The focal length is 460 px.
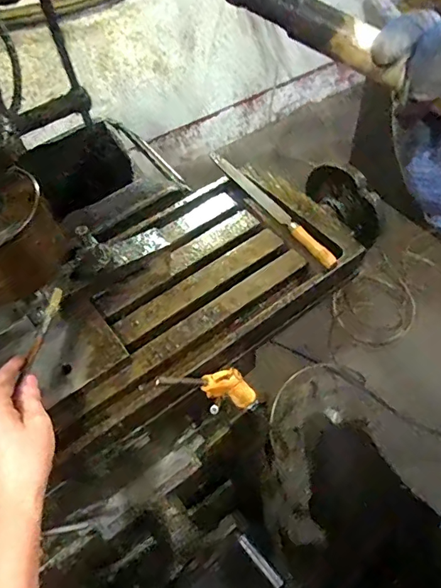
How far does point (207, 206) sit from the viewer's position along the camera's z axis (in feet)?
2.228

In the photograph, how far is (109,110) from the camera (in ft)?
5.644

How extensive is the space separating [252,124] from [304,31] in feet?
6.578

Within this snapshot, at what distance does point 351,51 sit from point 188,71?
169.9 centimetres

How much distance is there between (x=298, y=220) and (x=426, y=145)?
1.181 feet

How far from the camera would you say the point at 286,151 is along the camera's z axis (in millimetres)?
2112

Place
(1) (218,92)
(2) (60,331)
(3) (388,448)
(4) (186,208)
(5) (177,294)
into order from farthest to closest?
(1) (218,92) → (3) (388,448) → (4) (186,208) → (5) (177,294) → (2) (60,331)

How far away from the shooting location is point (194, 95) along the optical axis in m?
1.896

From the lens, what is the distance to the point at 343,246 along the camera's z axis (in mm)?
613

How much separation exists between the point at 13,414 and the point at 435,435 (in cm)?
124.4

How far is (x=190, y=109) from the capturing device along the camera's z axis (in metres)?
1.940

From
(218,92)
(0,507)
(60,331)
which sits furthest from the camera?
(218,92)

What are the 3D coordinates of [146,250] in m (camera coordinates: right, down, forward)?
(-0.093, -0.055, 0.574)

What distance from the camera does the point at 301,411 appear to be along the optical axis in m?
1.241

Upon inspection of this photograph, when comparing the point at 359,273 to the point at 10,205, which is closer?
the point at 10,205

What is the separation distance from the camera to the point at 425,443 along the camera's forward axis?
129.1 cm

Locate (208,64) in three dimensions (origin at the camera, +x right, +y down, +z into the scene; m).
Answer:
(-0.050, -0.923, 1.821)

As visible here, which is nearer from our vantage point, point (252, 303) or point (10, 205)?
point (10, 205)

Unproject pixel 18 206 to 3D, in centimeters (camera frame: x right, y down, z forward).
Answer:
(-18.6, -8.0, 42.0)

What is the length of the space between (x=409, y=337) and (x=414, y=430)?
0.316 m

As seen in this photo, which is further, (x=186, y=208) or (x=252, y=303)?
(x=186, y=208)

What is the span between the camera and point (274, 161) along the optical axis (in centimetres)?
213.1

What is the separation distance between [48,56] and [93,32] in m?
0.175
